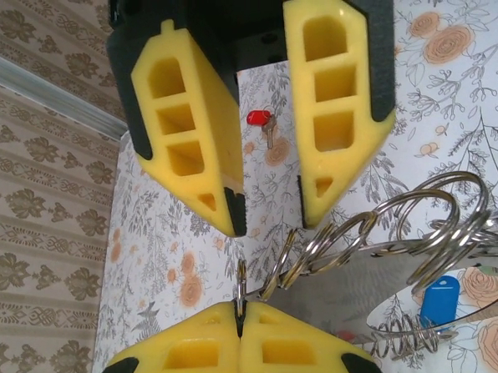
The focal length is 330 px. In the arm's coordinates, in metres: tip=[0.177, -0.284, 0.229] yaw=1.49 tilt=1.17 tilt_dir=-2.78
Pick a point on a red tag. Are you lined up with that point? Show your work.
Red tag: pixel (257, 117)
Going straight down, the gripper lands at: (459, 358)
Offset right in the picture ~ -0.149 m
Offset up in the picture ~ 0.317 m
Picture right, in the arm's axes = (cos(yaw), sin(yaw)) = (cos(1.49), sin(1.49)) = (0.081, 0.997)
Picture up, in the arm's axes = (-sin(yaw), cos(yaw)) = (-0.997, 0.081)
Move = offset right * picture right + offset up * picture up = -0.149 * (0.081, 0.997) + 0.317 * (-0.997, 0.081) = (-0.328, -0.123) m
Goal = tip + move = (0.177, -0.284) + (-0.328, -0.123) = (-0.151, -0.407) m
Length of the move = sqrt((-0.328)**2 + (-0.123)**2) = 0.350 m
Lined up (within 0.02 m)? 0.350 >= 0.02, so no
